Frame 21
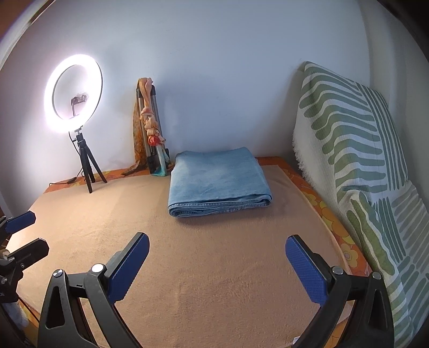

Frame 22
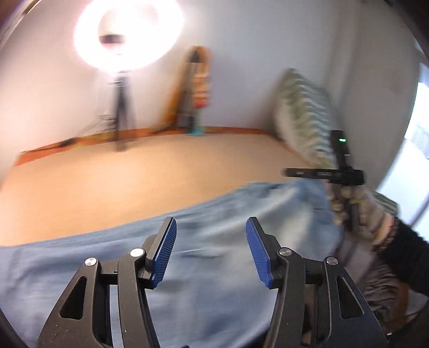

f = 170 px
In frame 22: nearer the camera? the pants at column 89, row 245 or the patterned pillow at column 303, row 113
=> Comparing the pants at column 89, row 245 with the patterned pillow at column 303, row 113, the nearer to the camera is the pants.
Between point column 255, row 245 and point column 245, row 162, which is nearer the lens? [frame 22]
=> Measured from the camera, the closer of point column 245, row 162 and point column 255, row 245 is point column 255, row 245.
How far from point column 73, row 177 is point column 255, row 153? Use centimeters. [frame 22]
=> Point column 73, row 177 lies at a distance from point column 255, row 153 of about 58.1 cm.
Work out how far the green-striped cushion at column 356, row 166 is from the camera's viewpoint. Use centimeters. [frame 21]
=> The z-distance from the camera to the green-striped cushion at column 356, row 166 is 37.6 cm.
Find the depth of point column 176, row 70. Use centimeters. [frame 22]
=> The picture puts point column 176, row 70 at a depth of 45.2 cm.
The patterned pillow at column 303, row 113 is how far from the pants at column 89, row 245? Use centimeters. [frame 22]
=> distance from the pants at column 89, row 245 to the patterned pillow at column 303, row 113 is roughly 88.4 cm
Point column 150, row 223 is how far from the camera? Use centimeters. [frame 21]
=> The estimated depth of point column 150, row 223 from the camera is 36.0 cm.
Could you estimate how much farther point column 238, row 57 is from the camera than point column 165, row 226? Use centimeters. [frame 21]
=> The additional distance from the camera to point column 238, row 57, beyond point column 165, row 226, is 9.2 cm.
